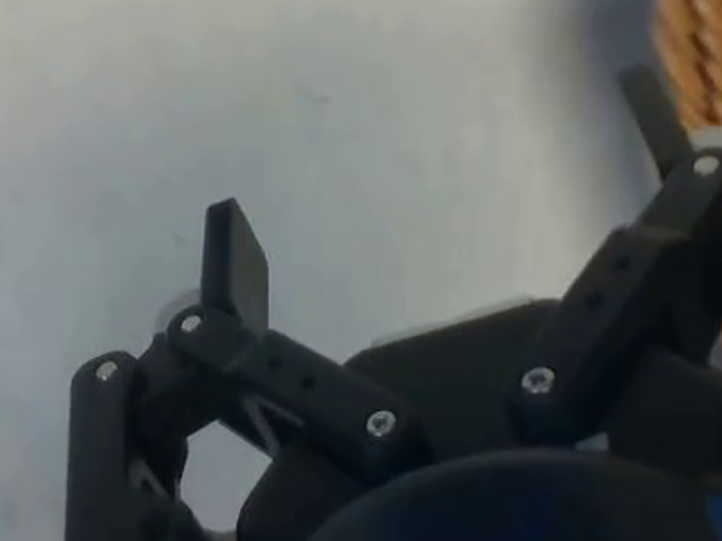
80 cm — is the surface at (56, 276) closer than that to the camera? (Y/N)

Y

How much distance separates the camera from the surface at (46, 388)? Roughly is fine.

Somewhere near 42 cm.

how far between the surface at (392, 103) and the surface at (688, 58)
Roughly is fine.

roughly 10 cm

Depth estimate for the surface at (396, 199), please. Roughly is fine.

39 cm from the camera.

